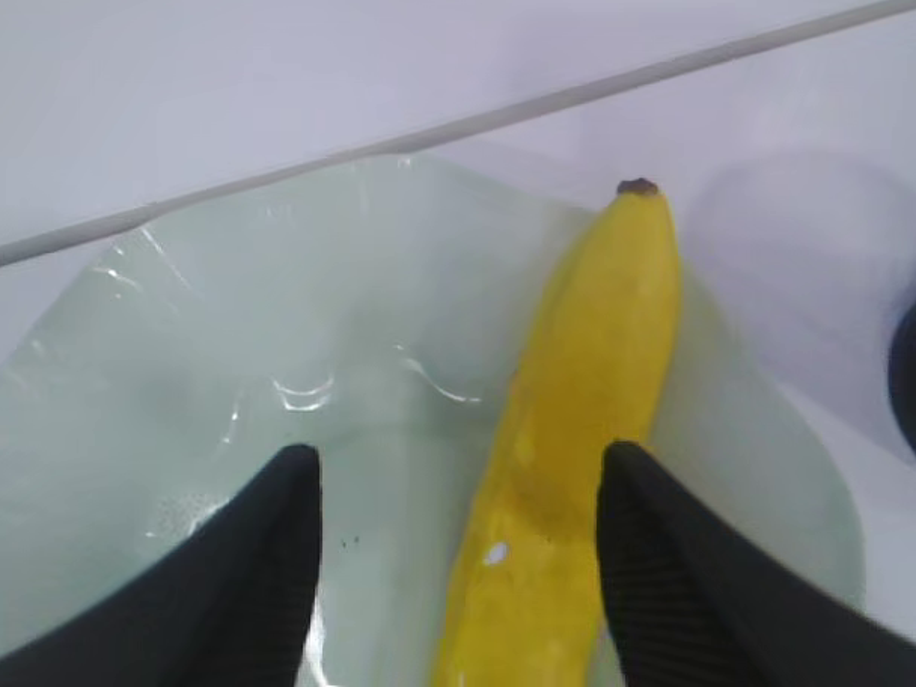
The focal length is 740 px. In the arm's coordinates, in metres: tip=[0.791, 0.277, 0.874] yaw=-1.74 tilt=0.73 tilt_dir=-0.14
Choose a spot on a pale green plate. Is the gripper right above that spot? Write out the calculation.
Pale green plate: pixel (341, 309)
Going straight down, the gripper lands at: (461, 527)
Error right in the picture ≈ -0.036 m
Error up in the picture ≈ 0.060 m
Picture right, in the arm's axes = (cos(yaw), sin(yaw)) = (cos(-1.74), sin(-1.74)) = (-0.168, -0.986)
Picture up, in the arm's axes = (-sin(yaw), cos(yaw)) = (0.986, -0.168)
Move = error right × picture right + error up × picture up = -0.036 × (-0.168, -0.986) + 0.060 × (0.986, -0.168) = (0.065, 0.025) m
Goal = tip + move = (0.791, 0.277) + (0.065, 0.025) = (0.856, 0.302) m
Length of the move = √(0.065² + 0.025²) = 0.070 m
Lined up (within 0.02 m)? 0.070 ≥ 0.02, so no
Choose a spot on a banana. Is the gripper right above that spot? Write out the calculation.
Banana: pixel (525, 612)
Going straight down, the gripper lands at: (461, 527)
Error right in the picture ≈ 0.014 m
Error up in the picture ≈ -0.019 m
Picture right, in the arm's axes = (cos(yaw), sin(yaw)) = (cos(-1.74), sin(-1.74)) = (-0.168, -0.986)
Picture up, in the arm's axes = (-sin(yaw), cos(yaw)) = (0.986, -0.168)
Move = error right × picture right + error up × picture up = 0.014 × (-0.168, -0.986) + (-0.019) × (0.986, -0.168) = (-0.021, -0.011) m
Goal = tip + move = (0.791, 0.277) + (-0.021, -0.011) = (0.770, 0.266) m
Length of the move = √((-0.021)² + (-0.011)²) = 0.024 m
Lined up (within 0.02 m)? 0.024 ≥ 0.02, so no
